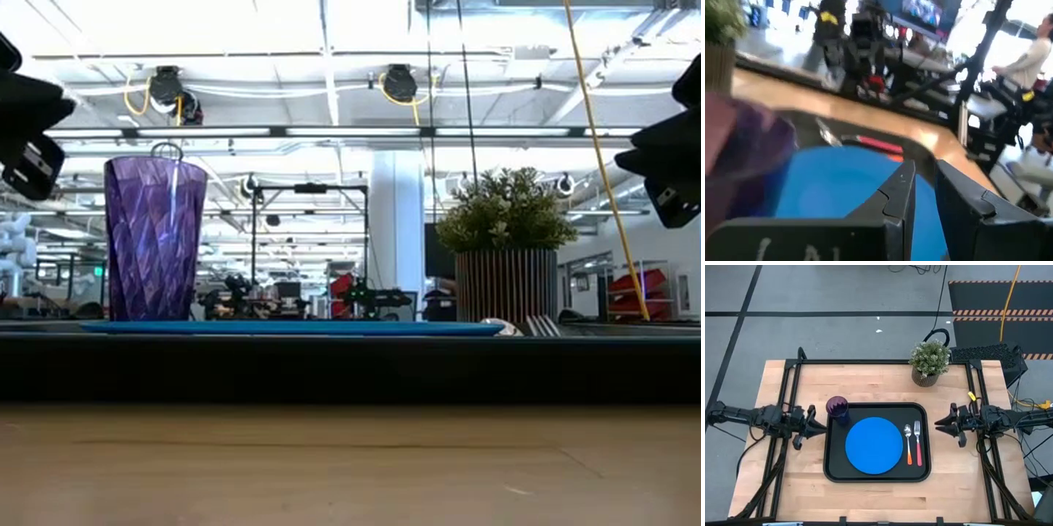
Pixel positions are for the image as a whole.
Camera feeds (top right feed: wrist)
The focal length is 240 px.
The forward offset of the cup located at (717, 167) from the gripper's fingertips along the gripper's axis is 0.035 m.
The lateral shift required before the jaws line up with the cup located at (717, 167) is 0.127 m left.
